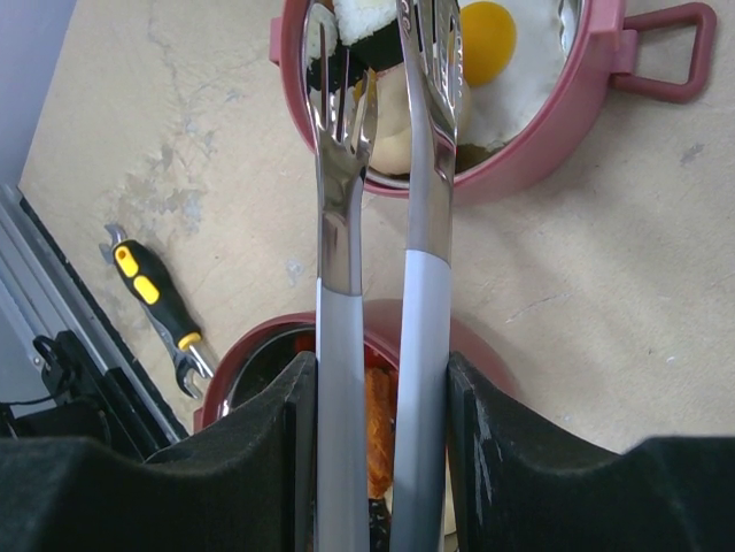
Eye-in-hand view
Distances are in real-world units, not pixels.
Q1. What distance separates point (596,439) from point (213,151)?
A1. I get 31.4 centimetres.

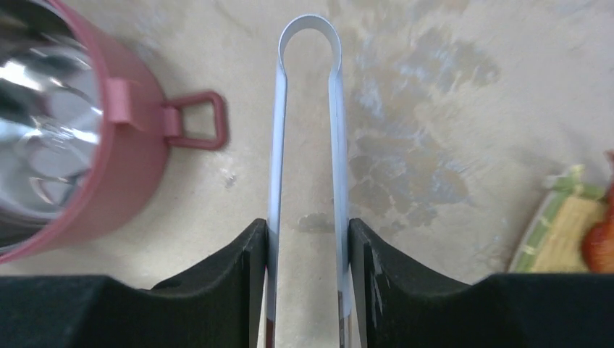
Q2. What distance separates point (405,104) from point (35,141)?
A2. I get 24.9 centimetres.

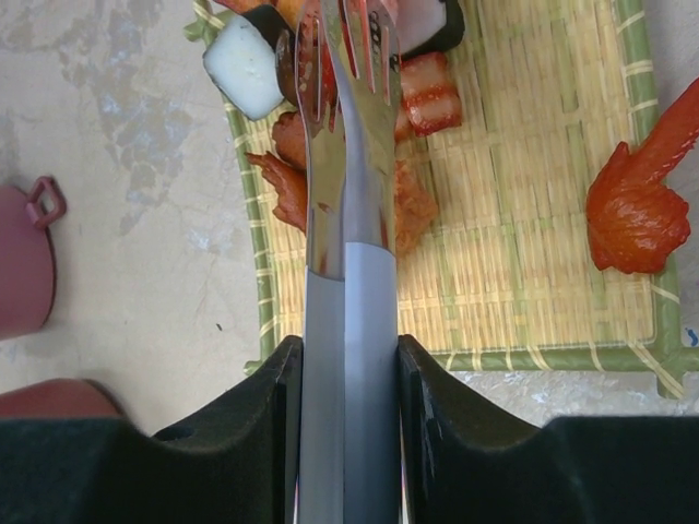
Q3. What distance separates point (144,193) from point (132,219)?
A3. I get 2.5 centimetres.

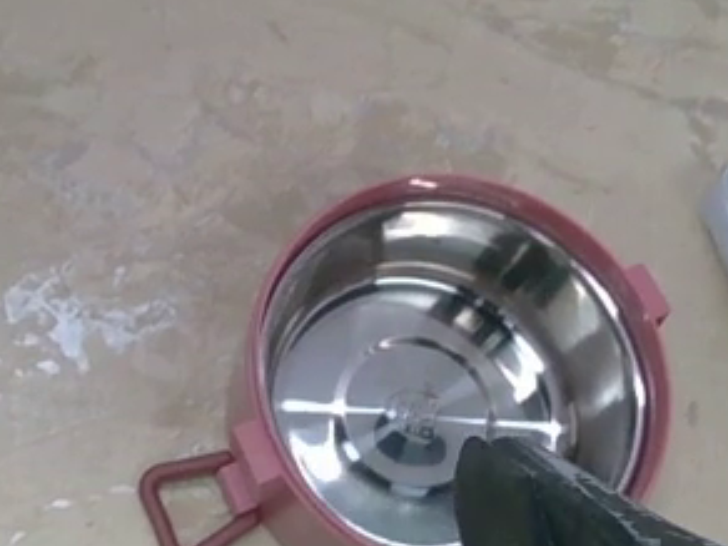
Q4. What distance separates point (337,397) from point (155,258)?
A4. I get 9.1 centimetres.

